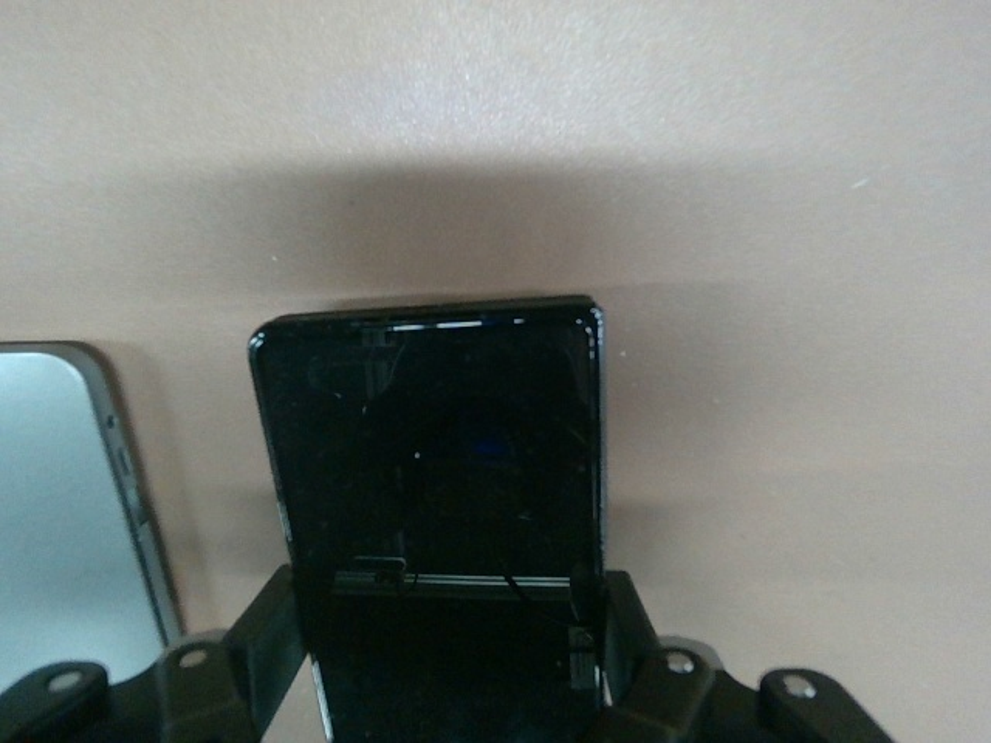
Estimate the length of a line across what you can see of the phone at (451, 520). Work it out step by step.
Actual size ≈ 7.0 cm
Edges: (284, 522), (602, 519)
Size in the image = sqrt((602 - 284)^2 + (522 - 519)^2) = 318 px
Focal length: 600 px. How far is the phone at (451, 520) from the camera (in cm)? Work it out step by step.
Depth = focal length * actual size / size in the image = 600 * 7.0 / 318 = 13.2 cm
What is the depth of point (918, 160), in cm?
13.6
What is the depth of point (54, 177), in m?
0.142
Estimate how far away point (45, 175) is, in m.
0.142
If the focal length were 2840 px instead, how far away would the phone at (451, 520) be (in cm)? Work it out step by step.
Depth = focal length * actual size / size in the image = 2840 * 7.0 / 318 = 62.5 cm
